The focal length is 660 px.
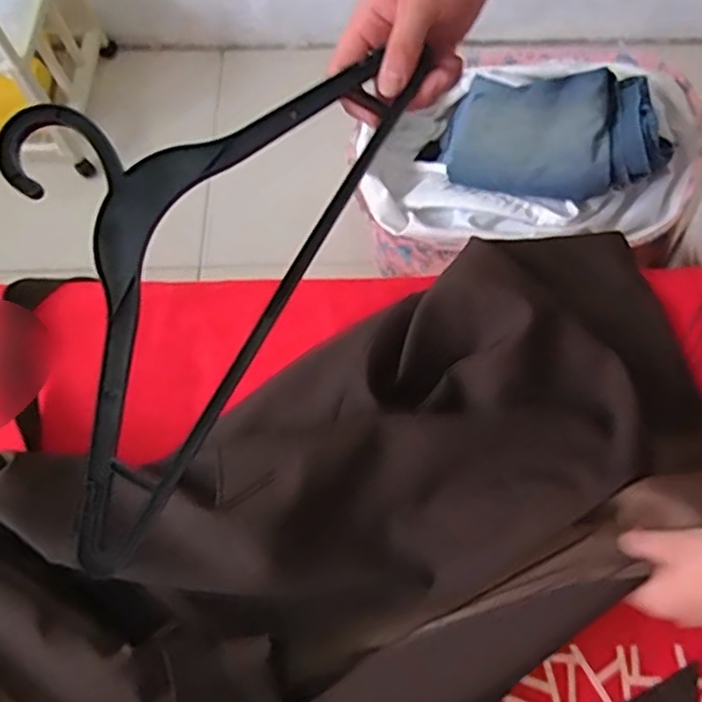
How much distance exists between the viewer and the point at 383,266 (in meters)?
1.063

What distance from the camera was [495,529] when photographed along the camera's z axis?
1.995 ft

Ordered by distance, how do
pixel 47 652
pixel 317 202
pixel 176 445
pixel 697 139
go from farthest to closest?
pixel 317 202 > pixel 697 139 > pixel 176 445 > pixel 47 652

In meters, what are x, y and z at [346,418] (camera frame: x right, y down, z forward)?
(-0.003, 0.064, 0.644)

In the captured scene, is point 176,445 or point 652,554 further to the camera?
point 176,445

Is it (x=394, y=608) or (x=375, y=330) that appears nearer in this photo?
(x=394, y=608)

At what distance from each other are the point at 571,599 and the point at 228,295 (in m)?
0.492

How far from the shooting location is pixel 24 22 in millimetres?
1300

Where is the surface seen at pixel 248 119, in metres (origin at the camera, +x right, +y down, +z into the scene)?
(-0.252, -0.576, 1.621)

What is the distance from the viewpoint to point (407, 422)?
25.27 inches

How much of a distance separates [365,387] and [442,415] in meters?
0.081

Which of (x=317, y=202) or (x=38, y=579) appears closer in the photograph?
(x=38, y=579)

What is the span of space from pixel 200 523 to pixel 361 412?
17.3 cm

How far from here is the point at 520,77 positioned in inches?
42.01

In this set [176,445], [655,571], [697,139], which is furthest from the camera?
[697,139]

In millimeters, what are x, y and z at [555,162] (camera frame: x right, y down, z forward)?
(282, -259, 874)

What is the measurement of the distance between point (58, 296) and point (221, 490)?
345 millimetres

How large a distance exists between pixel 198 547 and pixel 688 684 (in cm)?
46.0

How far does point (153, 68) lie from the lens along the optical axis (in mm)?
1582

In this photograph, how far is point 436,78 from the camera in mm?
429

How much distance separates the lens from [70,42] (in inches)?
59.85

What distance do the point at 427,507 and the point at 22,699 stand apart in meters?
0.386

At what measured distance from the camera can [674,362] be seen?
2.269 feet
